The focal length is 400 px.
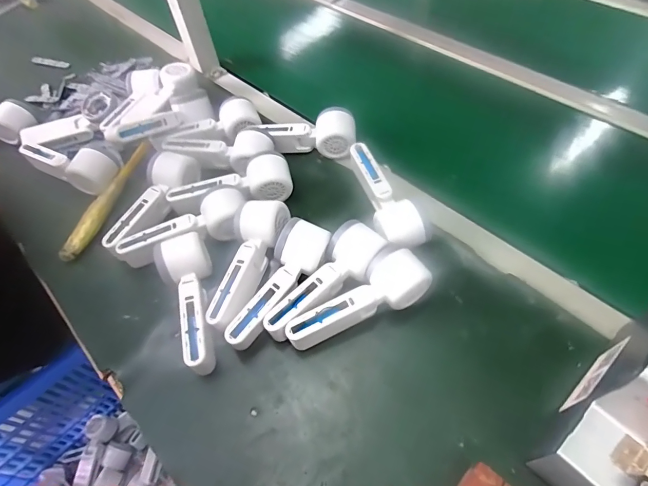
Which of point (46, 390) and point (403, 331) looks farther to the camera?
point (46, 390)

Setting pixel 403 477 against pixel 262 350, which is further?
pixel 262 350

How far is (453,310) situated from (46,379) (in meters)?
0.75

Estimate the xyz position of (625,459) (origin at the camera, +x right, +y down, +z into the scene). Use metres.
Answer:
(0.218, 0.157, 0.293)

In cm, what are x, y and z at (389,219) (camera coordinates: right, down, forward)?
(7.9, -2.8, 48.2)

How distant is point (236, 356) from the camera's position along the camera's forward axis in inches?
17.63

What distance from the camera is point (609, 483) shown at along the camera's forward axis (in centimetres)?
29.2

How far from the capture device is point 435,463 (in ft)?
1.22

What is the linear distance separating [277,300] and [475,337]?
217 millimetres

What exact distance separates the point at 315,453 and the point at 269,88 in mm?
647

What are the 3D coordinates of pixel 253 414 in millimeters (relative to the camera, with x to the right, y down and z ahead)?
(-72, 175, 413)

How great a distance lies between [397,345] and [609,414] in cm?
19.0

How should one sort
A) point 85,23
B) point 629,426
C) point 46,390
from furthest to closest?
point 85,23 → point 46,390 → point 629,426

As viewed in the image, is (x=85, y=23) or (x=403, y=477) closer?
(x=403, y=477)

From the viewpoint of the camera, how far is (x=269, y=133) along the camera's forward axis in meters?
0.58

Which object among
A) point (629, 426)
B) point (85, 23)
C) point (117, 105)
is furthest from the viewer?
point (85, 23)

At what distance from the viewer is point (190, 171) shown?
56.5 centimetres

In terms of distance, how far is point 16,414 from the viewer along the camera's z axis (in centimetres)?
76.5

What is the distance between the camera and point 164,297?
0.49 meters

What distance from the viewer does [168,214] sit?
55.3 centimetres

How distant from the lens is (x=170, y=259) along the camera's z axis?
0.46 m

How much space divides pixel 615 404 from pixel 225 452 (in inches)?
13.39

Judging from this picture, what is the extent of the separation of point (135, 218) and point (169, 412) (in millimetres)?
243
